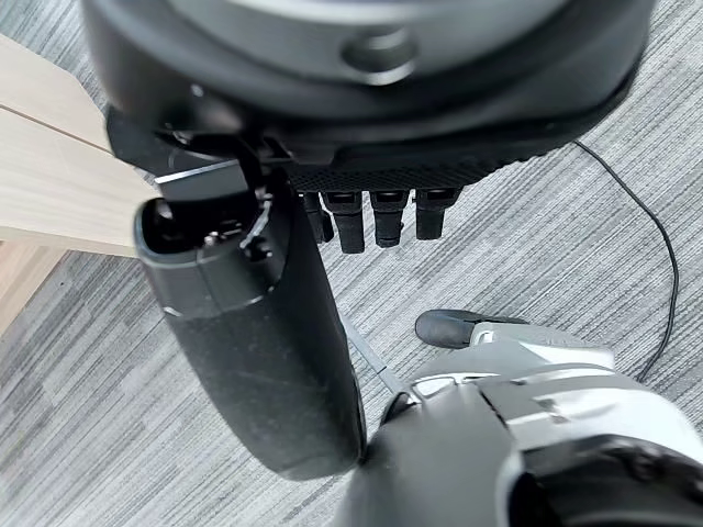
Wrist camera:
Say the depth of the point at (356, 473). In m, please.
0.098m

From this vantage point, how far off is the point at (321, 279)? In m, please.
0.072m

Tell which is farther away: the point at (526, 473) or the point at (73, 52).
the point at (73, 52)

